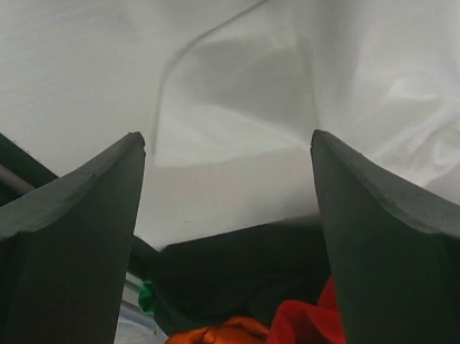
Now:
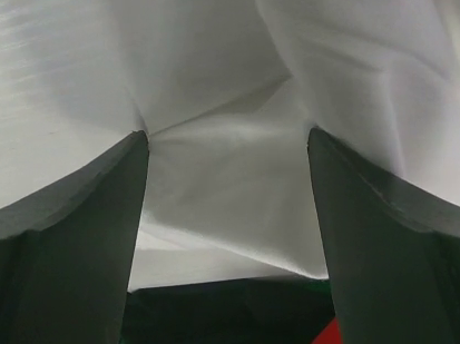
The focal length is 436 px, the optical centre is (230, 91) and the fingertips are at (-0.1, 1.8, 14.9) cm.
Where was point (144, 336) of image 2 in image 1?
[175, 287]
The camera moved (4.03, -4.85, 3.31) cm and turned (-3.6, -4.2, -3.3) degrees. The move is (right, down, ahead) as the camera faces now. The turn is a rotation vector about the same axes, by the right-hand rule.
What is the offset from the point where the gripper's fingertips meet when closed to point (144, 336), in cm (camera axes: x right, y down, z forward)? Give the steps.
Same point in image 1: (175, 287)
Lens distortion: small
Corrected for the turn = (175, 287) rotated by (3.6, 4.2, 3.3) degrees = (198, 251)
Shift in y = 251 - 336 = -85 px
Pixels from centre = 251 - 91 = 160 px
Depth = (focal length × move down - pixels from centre × move ahead) / shift = (436 × (-4.85) - 160 × 3.31) / (-85) = (-2114.6 - 529.6) / (-85) = -2644.2 / (-85) = 31.1 cm
Right of the camera ≈ -6.2 cm
Down from the camera ≈ 17.7 cm
Offset = (right, down, depth) - fingertips = (-6.2, 17.7, 31.1) - (-0.1, 1.8, 14.9) = (-6.1, 15.9, 16.2) cm
Between the fingers? no
